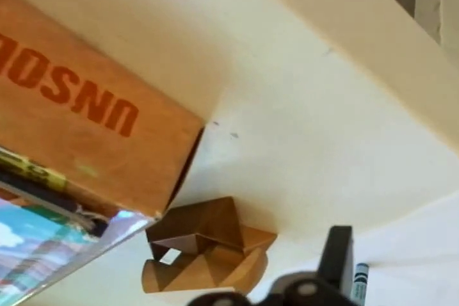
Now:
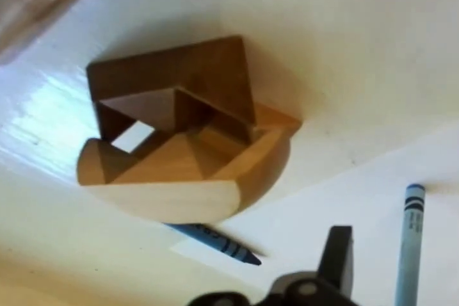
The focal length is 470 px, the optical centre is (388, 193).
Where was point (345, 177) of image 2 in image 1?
[313, 261]
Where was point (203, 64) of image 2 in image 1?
[210, 217]
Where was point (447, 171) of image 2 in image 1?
[379, 255]
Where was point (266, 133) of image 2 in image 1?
[252, 251]
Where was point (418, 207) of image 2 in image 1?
[363, 280]
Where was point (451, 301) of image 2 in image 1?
out of view
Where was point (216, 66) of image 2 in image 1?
[218, 216]
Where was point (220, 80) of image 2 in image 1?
[221, 224]
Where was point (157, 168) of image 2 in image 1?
[188, 279]
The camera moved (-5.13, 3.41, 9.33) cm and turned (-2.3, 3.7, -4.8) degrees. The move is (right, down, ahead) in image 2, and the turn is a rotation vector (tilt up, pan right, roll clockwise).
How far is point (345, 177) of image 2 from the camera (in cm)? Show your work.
Match in image 1: (313, 261)
Lens distortion: small
Corrected for the turn = (313, 261) rotated by (2.3, -3.7, 4.8) degrees = (277, 235)
Disparity in x = 277 - 345 = -68 px
Pixels from centre = 277 - 388 = -111 px
Depth = (focal length * move right - pixels from centre * move ahead) / disparity = (470 * (-5.13) - (-111) * 9.33) / (-68) = (-2411.1 - (-1035.63)) / (-68) = -1375.47 / (-68) = 20.2 cm
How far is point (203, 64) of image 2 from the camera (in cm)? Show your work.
Match in image 1: (210, 217)
Lens distortion: small
Corrected for the turn = (210, 217) rotated by (2.3, -3.7, 4.8) degrees = (174, 182)
Disparity in y = 182 - 64 = 118 px
Pixels from centre = 182 - 193 = -11 px
Depth = (focal length * move down - pixels from centre * move ahead) / disparity = (470 * 3.41 - (-11) * 9.33) / 118 = (1602.7 - (-102.63)) / 118 = 1705.33 / 118 = 14.5 cm
